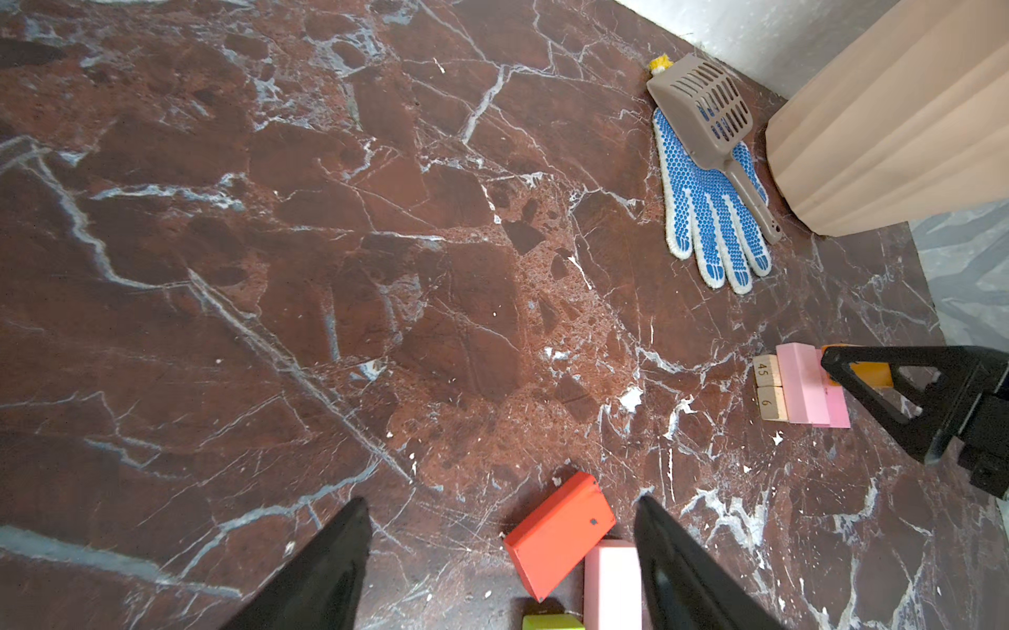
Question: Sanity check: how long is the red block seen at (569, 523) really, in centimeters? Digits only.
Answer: 6.1

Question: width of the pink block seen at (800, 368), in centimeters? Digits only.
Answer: 3.2

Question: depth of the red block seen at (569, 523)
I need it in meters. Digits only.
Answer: 0.193

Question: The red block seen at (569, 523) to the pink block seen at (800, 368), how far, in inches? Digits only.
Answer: 9.2

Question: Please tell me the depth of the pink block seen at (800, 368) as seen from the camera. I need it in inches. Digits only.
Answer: 11.3

